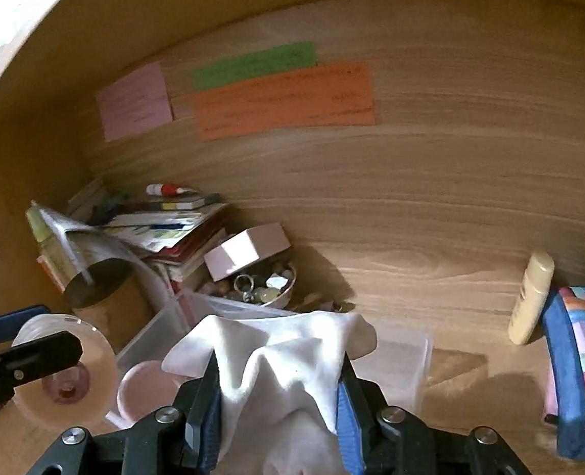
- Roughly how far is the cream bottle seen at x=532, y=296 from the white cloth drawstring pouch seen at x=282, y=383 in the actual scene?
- In the real scene, the cream bottle seen at x=532, y=296 and the white cloth drawstring pouch seen at x=282, y=383 are separated by 270 millimeters, point to point.
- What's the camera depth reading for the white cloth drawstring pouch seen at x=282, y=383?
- The estimated depth of the white cloth drawstring pouch seen at x=282, y=383 from the camera is 93 millimeters.
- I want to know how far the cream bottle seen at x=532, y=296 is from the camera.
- In this image, the depth of the cream bottle seen at x=532, y=296 is roughly 232 millimeters.
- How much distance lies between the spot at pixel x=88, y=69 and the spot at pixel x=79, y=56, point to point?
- Going straight from the spot at pixel x=88, y=69 to the spot at pixel x=79, y=56 covers 63 millimeters.
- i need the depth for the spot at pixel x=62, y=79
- The distance between the camera and the spot at pixel x=62, y=79 comes out to 281 millimeters.
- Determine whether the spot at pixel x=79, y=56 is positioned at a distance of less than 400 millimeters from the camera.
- yes
